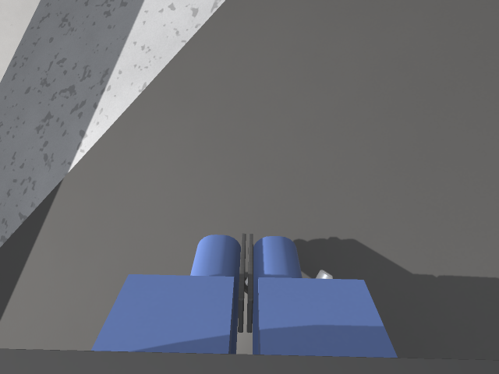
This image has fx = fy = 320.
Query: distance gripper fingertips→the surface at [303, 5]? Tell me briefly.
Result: 0.105m in a straight line.
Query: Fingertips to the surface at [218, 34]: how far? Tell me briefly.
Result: Estimated at 0.105m.
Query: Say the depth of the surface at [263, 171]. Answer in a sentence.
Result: Its depth is about 0.124m.
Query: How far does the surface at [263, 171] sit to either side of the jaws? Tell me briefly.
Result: Approximately 0.006m right.
